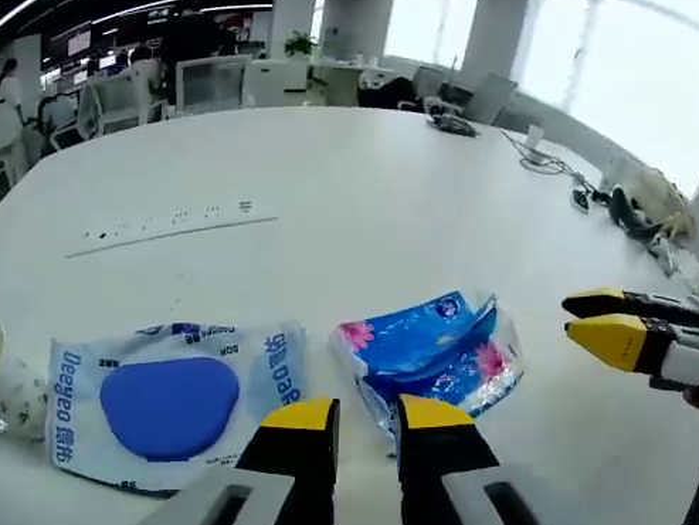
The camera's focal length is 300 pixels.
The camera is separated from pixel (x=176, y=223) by 0.318 meters.
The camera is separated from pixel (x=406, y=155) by 0.566 meters.
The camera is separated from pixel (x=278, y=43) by 4.072 meters.
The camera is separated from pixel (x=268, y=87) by 2.441 meters.
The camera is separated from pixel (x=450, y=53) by 2.478 meters.
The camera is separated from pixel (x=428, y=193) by 0.445 meters.
